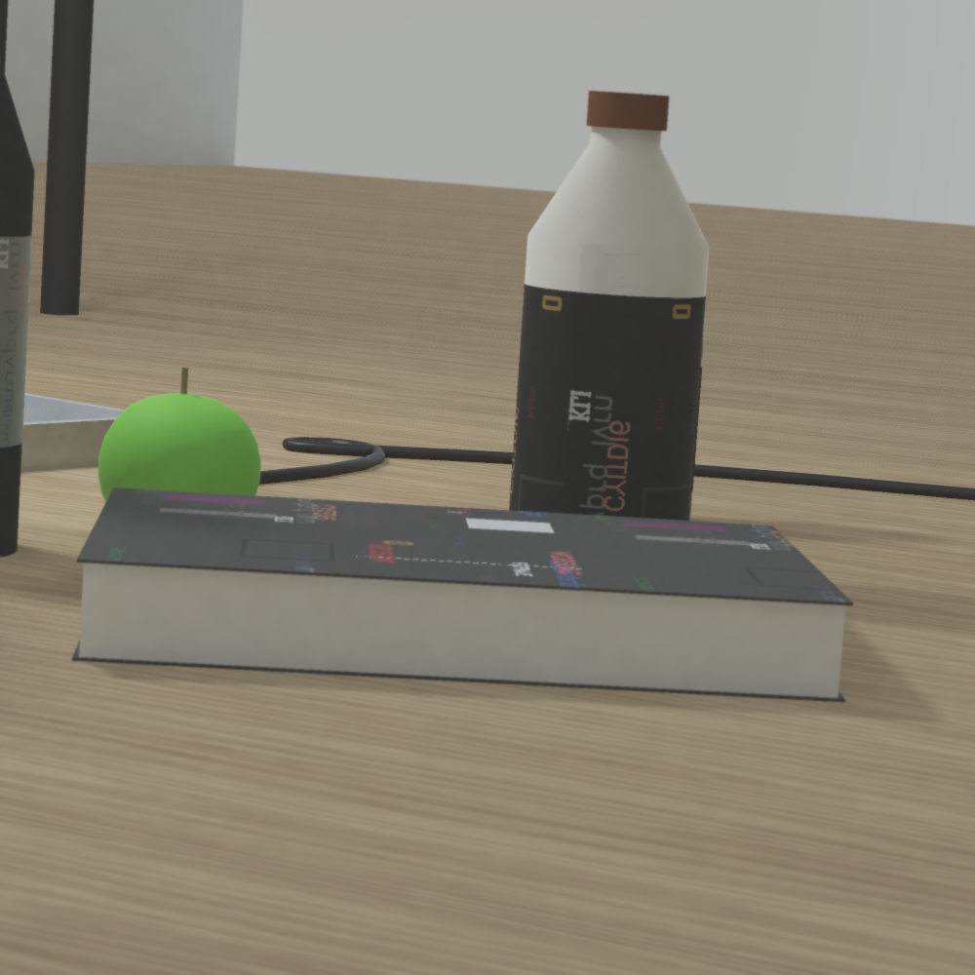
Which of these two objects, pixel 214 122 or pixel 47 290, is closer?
pixel 47 290

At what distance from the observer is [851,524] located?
50.88 inches

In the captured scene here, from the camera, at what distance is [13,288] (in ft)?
3.414

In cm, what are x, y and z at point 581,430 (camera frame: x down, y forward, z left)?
(-2.1, 106.8, -3.4)

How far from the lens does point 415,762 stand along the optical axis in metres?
0.773

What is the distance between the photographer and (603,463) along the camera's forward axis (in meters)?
1.068

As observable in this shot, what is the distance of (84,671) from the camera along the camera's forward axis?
2.830 feet

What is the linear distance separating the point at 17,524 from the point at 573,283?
0.220 metres

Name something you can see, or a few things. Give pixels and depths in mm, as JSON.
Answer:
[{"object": "bottle", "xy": [611, 329], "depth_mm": 1062}]

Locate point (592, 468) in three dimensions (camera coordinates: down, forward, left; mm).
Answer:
(-7, 1069, -38)

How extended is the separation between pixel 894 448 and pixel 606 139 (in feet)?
1.885

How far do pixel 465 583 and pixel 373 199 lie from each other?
4.015 metres

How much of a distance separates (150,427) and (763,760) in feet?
1.177

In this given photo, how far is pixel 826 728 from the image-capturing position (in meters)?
0.851

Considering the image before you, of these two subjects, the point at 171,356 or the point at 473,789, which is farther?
the point at 171,356

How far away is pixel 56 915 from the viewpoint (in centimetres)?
61.1

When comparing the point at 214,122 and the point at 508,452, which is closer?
the point at 508,452

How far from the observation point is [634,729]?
832mm
